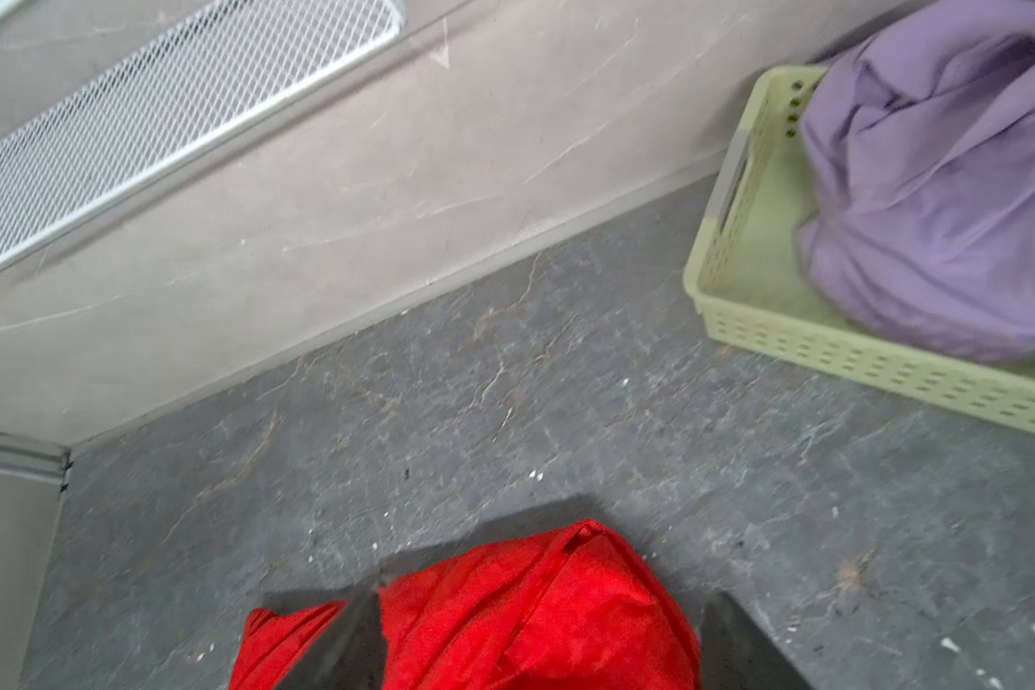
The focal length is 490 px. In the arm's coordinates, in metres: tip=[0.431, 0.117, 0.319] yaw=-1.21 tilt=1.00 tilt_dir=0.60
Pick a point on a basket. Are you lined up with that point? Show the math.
Basket: pixel (861, 354)
Spot straight below the gripper: (690, 611)
Gap right in the picture ≈ 0.135 m
Gap up in the picture ≈ 0.138 m
Picture right, in the arm's axes = (cos(yaw), sin(yaw)) = (cos(-1.21), sin(-1.21)) = (0.353, -0.936)
Picture up, in the arm's axes = (-sin(yaw), cos(yaw)) = (0.936, 0.353)
Move = gap right · picture right + gap up · picture up = 0.135 · (0.353, -0.936) + 0.138 · (0.936, 0.353) = (0.177, -0.078) m
Goal = tip + move = (0.431, 0.117) + (0.177, -0.078) = (0.608, 0.039) m
Distance to move = √(0.177² + (-0.078)²) = 0.193 m
Lined up (within 0.02 m)? 0.193 ≥ 0.02, so no
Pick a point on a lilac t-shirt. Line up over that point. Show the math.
Lilac t-shirt: pixel (998, 195)
Spot straight below the gripper: (690, 611)
Gap right in the picture ≈ 0.220 m
Gap up in the picture ≈ 0.208 m
Picture right, in the arm's axes = (cos(yaw), sin(yaw)) = (cos(-1.21), sin(-1.21)) = (0.353, -0.936)
Picture up, in the arm's axes = (-sin(yaw), cos(yaw)) = (0.936, 0.353)
Move = gap right · picture right + gap up · picture up = 0.220 · (0.353, -0.936) + 0.208 · (0.936, 0.353) = (0.272, -0.132) m
Goal = tip + move = (0.431, 0.117) + (0.272, -0.132) = (0.703, -0.015) m
Distance to move = √(0.272² + (-0.132)²) = 0.302 m
Lined up before the move (within 0.02 m)? 0.302 ≥ 0.02, so no
